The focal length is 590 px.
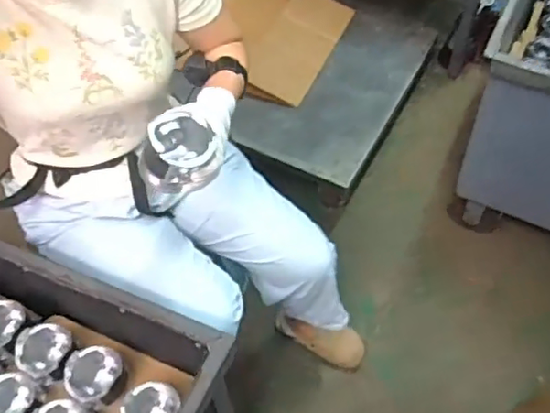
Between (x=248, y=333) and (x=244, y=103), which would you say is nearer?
(x=248, y=333)

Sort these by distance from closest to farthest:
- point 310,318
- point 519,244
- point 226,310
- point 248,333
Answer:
1. point 226,310
2. point 310,318
3. point 248,333
4. point 519,244

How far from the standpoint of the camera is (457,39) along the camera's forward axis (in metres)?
1.877

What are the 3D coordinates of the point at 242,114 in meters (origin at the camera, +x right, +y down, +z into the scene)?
(-0.094, -0.278, 1.758)

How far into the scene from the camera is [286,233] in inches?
45.41

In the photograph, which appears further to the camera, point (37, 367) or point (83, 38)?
point (37, 367)

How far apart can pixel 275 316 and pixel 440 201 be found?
2.102ft

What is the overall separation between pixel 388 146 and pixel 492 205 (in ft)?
1.494

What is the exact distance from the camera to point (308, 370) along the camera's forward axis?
150.0cm

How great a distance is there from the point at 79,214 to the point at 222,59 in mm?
362

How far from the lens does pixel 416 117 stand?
1.880m

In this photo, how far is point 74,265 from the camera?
106.3cm

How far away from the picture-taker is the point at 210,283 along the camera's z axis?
1.038 metres

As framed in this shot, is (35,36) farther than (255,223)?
No

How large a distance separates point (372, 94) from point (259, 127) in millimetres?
352

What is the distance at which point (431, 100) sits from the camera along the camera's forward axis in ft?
6.237

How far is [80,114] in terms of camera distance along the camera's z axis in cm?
87.1

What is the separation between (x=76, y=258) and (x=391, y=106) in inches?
41.01

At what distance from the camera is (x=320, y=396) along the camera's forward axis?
56.31 inches

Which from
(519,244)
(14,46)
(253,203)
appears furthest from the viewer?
(519,244)

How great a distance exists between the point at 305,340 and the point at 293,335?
1.73 inches

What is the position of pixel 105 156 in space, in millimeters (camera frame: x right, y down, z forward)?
(-276, -86, 987)

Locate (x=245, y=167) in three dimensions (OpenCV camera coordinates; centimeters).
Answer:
(-5.7, -8.2, 119.2)
